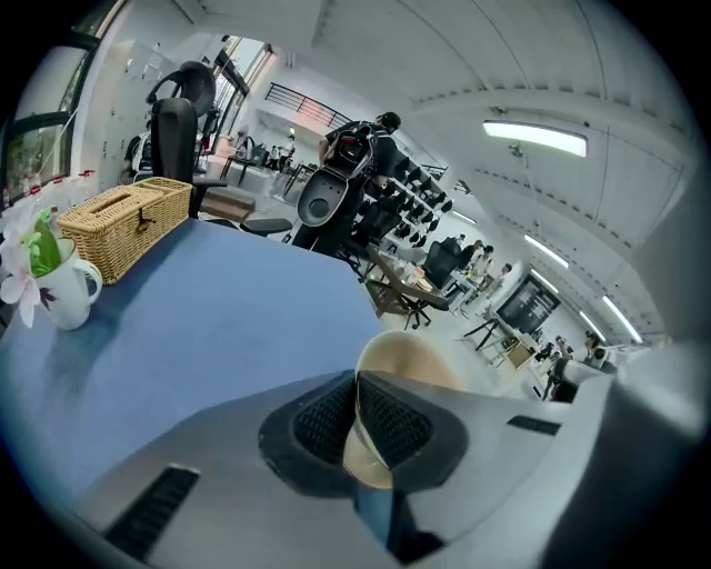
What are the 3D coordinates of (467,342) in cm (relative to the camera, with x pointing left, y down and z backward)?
(-205.0, 98.8, -262.0)

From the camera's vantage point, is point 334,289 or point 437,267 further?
point 437,267

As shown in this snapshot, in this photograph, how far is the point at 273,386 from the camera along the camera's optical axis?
0.185m

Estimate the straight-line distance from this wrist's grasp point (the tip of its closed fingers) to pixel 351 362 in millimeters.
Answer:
184

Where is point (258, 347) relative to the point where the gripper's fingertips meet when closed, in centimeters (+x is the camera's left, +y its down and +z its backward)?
(14.6, 3.1, -10.5)

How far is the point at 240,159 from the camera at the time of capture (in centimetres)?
206.4

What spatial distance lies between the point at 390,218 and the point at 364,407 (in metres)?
2.364

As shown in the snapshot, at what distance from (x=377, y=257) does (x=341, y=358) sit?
3.818 feet

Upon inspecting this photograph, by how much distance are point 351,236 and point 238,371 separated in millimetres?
2200

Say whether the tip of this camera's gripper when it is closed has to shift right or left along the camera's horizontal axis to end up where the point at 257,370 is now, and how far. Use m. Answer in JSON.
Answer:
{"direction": "left", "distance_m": 0.135}

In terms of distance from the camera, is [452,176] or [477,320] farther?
[477,320]

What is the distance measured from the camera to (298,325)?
0.285m

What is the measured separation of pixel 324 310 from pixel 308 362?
0.429 feet

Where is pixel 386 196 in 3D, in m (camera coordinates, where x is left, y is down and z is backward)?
(-0.502, -1.454, -2.408)

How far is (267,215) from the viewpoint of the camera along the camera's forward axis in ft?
8.015

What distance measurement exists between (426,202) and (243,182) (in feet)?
11.792

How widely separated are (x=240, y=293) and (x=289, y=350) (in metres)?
0.138

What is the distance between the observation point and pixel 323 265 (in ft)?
1.648

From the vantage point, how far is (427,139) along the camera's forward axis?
2498 mm

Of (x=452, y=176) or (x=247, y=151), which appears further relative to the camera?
(x=452, y=176)

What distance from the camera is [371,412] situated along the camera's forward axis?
8.6 cm

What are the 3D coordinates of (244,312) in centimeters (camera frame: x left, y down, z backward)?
(17.8, 4.0, -24.4)

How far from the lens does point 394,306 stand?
1.537 metres

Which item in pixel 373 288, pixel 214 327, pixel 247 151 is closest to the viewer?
pixel 214 327

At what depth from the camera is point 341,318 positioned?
1.174 feet

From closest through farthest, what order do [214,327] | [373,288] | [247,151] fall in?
1. [214,327]
2. [373,288]
3. [247,151]

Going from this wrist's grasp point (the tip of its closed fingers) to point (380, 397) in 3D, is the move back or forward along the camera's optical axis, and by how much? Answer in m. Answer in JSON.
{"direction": "back", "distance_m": 0.029}
